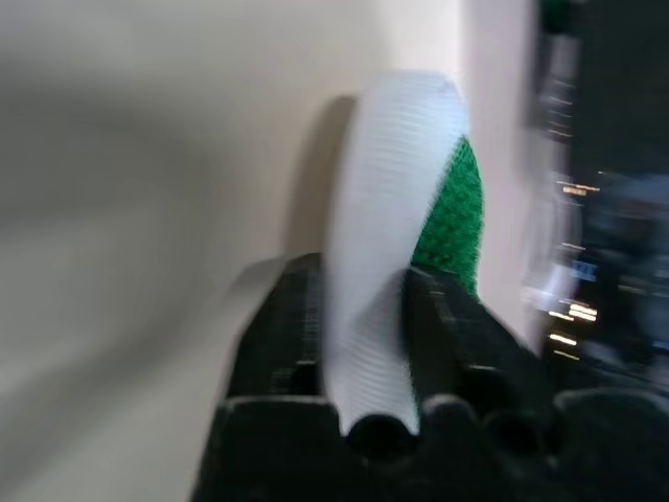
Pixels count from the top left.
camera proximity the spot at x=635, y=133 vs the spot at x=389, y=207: The spot at x=389, y=207.
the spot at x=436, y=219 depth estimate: 10.3 cm.
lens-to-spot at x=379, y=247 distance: 9.1 cm.
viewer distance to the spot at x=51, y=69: 6.4 cm.
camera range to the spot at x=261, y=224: 9.5 cm.
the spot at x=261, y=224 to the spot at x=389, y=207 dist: 2.9 cm.
